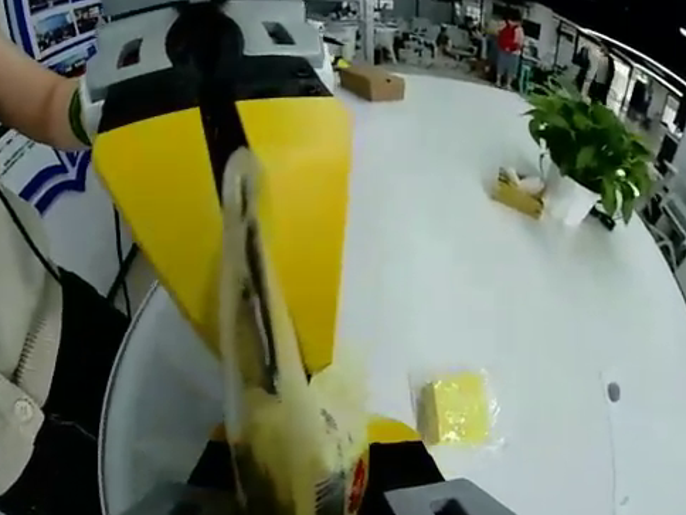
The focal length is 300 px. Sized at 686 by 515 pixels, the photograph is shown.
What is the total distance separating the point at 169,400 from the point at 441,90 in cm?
156.0

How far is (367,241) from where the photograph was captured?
54.9 centimetres

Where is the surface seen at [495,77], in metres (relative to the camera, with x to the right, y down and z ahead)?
(2.809, -3.288, 4.187)

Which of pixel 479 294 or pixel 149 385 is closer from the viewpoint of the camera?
pixel 149 385

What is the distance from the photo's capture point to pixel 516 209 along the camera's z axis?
622 millimetres

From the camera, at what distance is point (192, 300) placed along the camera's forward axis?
1.87 inches

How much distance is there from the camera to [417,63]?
4.63 metres

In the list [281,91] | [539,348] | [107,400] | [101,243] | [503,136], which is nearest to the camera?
[281,91]

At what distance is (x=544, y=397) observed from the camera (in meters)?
0.34

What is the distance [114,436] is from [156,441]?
0.195 feet

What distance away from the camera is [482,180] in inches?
27.56

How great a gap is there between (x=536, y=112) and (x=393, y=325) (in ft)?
1.97

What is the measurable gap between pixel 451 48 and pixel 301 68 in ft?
19.87

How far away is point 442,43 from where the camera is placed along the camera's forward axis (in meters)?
4.27

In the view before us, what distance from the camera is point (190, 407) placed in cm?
30.0

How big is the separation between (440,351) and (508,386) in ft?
0.40

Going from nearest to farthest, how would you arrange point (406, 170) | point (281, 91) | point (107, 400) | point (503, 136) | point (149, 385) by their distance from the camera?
1. point (281, 91)
2. point (107, 400)
3. point (149, 385)
4. point (406, 170)
5. point (503, 136)

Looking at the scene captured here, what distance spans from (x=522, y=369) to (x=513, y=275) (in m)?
0.18

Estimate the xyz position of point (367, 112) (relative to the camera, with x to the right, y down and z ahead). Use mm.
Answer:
(97, -519, 984)

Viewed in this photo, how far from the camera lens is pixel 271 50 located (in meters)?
0.07

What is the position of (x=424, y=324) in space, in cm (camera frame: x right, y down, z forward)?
(12.5, 9.9, 43.5)

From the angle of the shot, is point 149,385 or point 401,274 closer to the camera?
point 149,385

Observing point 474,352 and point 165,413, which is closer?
point 165,413
